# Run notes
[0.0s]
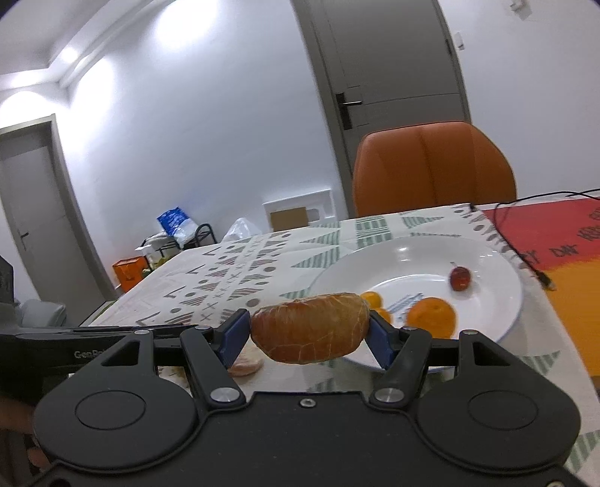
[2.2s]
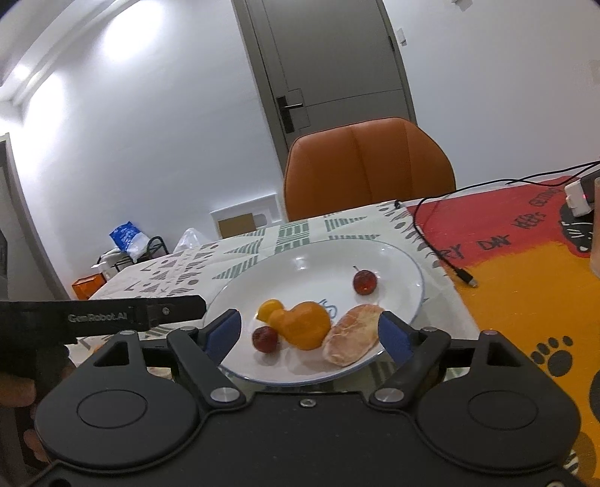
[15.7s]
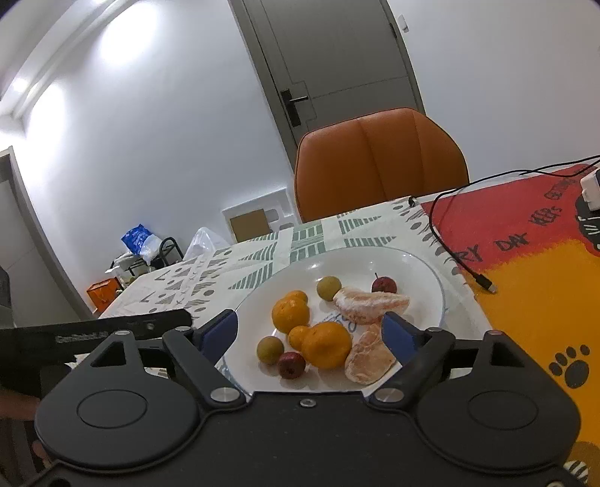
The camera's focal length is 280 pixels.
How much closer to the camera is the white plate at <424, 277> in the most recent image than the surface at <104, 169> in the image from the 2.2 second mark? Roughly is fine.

1.4 m.

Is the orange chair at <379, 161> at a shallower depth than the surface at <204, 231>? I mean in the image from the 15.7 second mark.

Yes.

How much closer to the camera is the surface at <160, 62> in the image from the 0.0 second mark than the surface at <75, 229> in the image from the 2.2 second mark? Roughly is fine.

0.3 m.

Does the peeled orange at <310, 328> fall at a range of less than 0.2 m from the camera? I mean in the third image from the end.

Yes.

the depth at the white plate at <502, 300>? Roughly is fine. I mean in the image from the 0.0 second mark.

0.2 m.

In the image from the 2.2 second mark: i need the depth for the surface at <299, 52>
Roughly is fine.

1.4 m.

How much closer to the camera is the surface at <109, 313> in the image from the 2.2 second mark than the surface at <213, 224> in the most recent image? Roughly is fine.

1.7 m.

